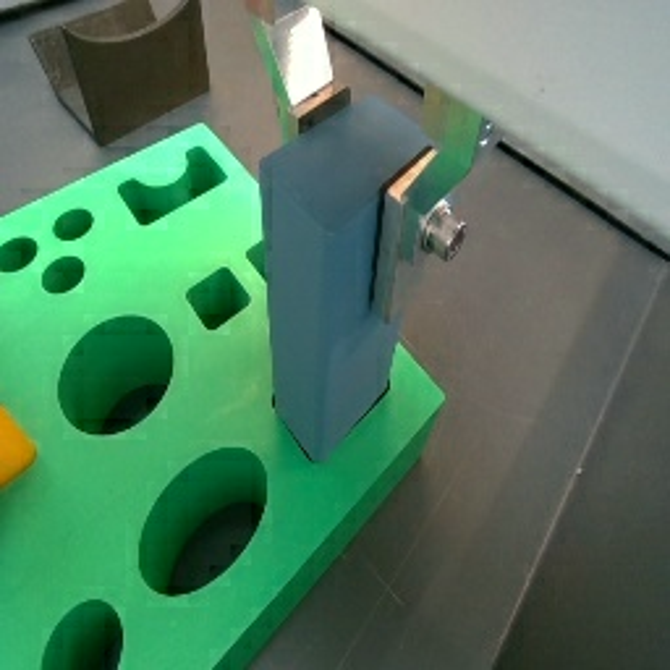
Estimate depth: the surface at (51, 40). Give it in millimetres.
approximately 381 millimetres
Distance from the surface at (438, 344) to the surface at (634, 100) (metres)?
approximately 0.235 metres
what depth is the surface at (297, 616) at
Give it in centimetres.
approximately 19.8 centimetres
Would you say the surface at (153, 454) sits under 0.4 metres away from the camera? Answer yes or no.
yes
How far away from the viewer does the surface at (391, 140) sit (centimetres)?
approximately 12.8 centimetres
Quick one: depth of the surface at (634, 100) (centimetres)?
approximately 5.4 centimetres
